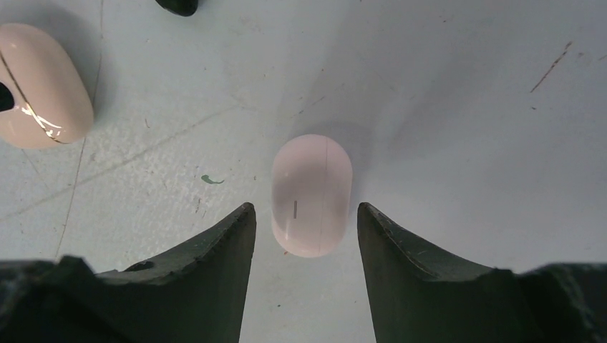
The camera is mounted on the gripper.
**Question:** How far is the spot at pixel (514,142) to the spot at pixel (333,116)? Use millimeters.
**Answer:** about 97 millimetres

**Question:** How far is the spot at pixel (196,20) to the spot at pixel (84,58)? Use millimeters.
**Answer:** about 59 millimetres

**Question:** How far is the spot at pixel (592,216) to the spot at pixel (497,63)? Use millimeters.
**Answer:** about 112 millimetres

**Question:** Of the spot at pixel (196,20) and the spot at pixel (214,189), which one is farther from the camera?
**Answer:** the spot at pixel (214,189)

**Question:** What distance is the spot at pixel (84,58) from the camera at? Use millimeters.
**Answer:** about 147 millimetres

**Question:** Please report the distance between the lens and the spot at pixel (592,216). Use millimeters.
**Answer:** about 178 millimetres

